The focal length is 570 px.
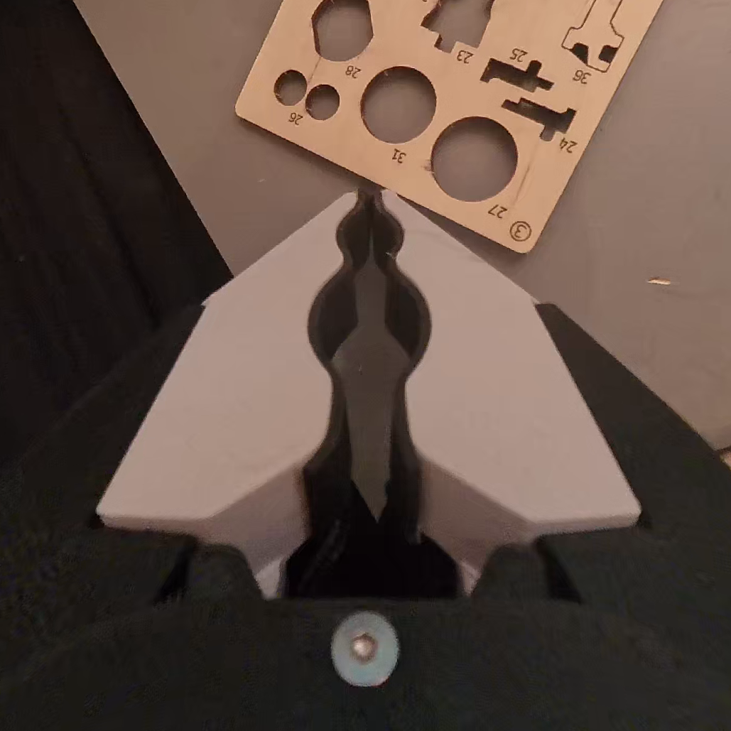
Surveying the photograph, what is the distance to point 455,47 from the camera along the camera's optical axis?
134 mm

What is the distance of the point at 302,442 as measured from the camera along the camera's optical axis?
7.5 centimetres

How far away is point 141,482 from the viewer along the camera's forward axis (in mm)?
72

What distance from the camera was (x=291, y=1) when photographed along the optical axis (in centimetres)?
14.2

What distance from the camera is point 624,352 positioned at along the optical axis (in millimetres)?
141

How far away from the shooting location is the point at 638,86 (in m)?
0.128

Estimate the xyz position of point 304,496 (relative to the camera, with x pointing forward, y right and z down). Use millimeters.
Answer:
(74, -7, 15)

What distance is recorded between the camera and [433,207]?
0.143 m

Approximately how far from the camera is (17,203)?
0.589 ft

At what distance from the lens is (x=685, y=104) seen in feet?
0.415

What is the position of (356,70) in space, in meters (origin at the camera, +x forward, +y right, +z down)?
(0.140, -0.002, -0.080)

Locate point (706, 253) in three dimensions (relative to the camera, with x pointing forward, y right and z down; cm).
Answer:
(13.2, 8.2, -2.8)
